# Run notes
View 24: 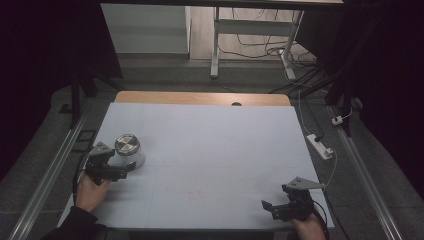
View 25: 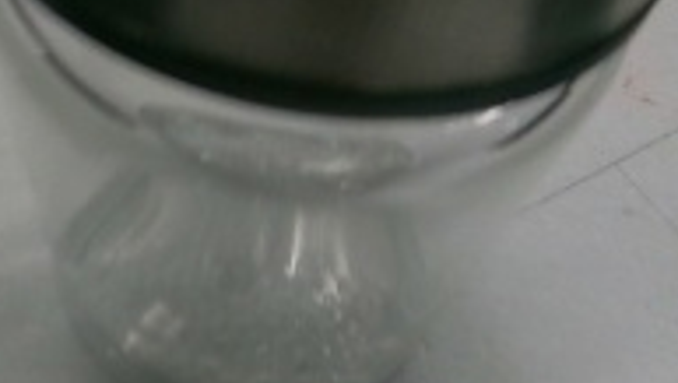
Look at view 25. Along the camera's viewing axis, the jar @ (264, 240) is 6.1 inches out.
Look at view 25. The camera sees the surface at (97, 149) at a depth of 6.2 inches.
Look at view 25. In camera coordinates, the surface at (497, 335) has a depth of 6.0 inches.
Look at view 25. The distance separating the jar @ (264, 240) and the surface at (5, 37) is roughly 3.0 inches.
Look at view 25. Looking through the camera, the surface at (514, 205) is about 6.7 inches away.
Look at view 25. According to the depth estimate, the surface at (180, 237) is 5.9 inches from the camera.
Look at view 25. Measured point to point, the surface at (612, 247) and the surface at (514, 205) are 0.9 inches apart.
